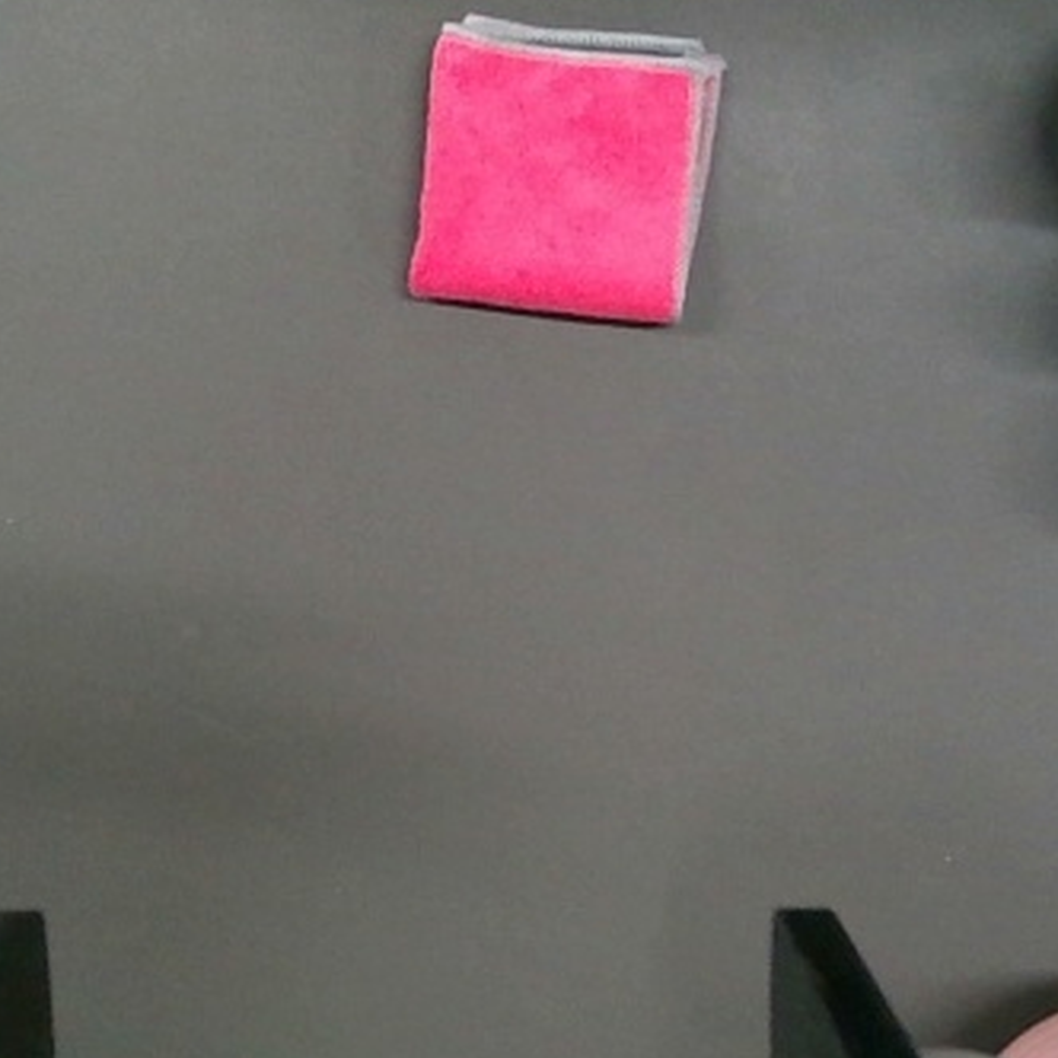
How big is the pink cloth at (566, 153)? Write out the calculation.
Actual span: about 12.0 cm
Edges: (550, 310), (580, 34)
Apparent span = sqrt((580 - 550)^2 + (310 - 34)^2) = 278 px
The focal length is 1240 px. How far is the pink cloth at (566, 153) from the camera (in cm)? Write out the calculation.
Distance from the camera = focal length * actual span / apparent span = 1240 * 12.0 / 278 = 53.5 cm
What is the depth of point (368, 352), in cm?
56.9
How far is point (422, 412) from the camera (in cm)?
57.2
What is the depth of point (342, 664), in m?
0.596
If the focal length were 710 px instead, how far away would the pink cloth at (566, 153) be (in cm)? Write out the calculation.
Distance from the camera = focal length * actual span / apparent span = 710 * 12.0 / 278 = 30.6 cm
